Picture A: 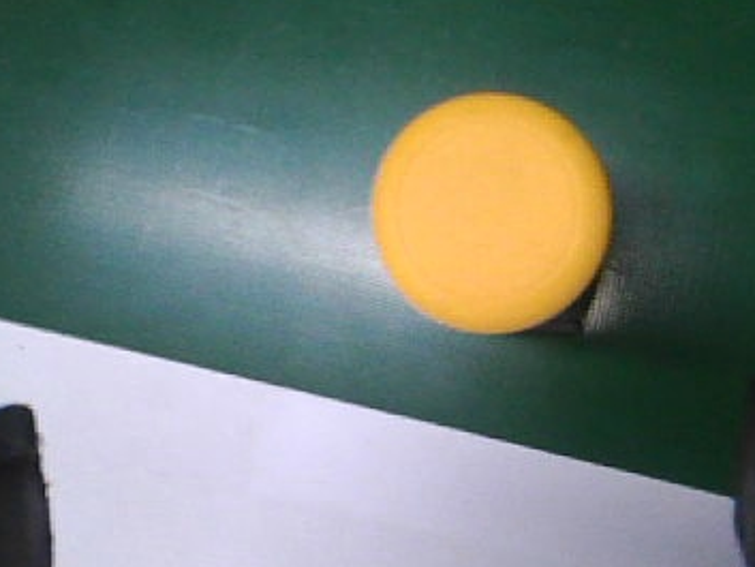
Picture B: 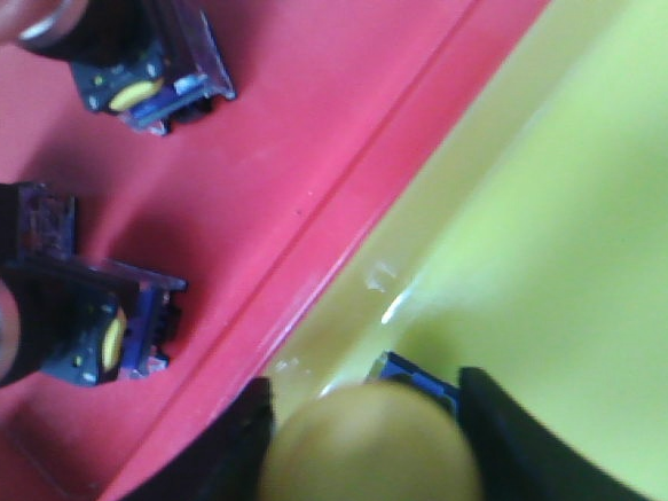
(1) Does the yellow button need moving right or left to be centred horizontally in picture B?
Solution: right
